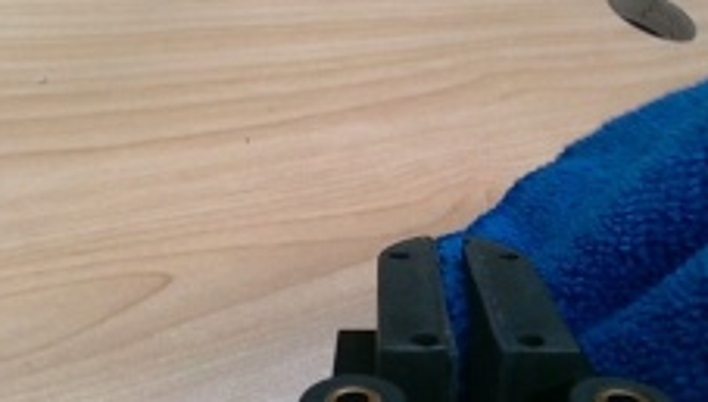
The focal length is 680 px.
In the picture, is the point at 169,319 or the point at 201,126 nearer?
the point at 169,319

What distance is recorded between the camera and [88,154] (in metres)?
0.19

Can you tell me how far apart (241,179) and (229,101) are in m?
0.04

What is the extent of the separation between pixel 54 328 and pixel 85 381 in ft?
0.05

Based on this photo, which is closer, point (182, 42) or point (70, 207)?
point (70, 207)

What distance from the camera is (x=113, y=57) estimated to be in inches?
8.83

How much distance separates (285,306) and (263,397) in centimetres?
2.6

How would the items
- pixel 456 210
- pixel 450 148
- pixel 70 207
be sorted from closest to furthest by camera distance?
pixel 70 207
pixel 456 210
pixel 450 148

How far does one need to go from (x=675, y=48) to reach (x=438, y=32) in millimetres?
127

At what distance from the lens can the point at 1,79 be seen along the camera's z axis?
0.21 meters

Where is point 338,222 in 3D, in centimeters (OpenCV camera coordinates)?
(-0.4, 0.7, 19.5)

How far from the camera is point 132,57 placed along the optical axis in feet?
0.74

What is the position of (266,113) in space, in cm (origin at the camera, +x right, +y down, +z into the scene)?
(-2.8, -2.8, 22.2)

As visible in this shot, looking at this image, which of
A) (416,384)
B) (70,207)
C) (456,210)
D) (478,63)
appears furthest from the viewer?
(478,63)

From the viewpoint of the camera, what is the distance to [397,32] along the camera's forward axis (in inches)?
10.84

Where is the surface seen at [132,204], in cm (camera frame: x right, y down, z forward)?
(-5.9, 0.1, 18.3)

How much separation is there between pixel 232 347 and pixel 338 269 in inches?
1.49

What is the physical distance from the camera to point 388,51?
264mm

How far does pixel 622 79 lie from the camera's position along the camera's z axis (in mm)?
292

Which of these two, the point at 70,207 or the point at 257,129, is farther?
the point at 257,129

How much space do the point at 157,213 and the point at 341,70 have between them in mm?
95

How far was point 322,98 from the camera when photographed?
235mm

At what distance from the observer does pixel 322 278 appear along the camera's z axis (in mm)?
179
